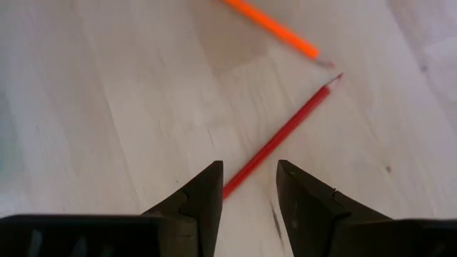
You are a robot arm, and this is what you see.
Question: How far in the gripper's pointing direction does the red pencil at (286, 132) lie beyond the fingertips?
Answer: The red pencil at (286, 132): 6.4 centimetres.

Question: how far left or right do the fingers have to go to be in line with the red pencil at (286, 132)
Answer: Best guess: 3.1 centimetres right.

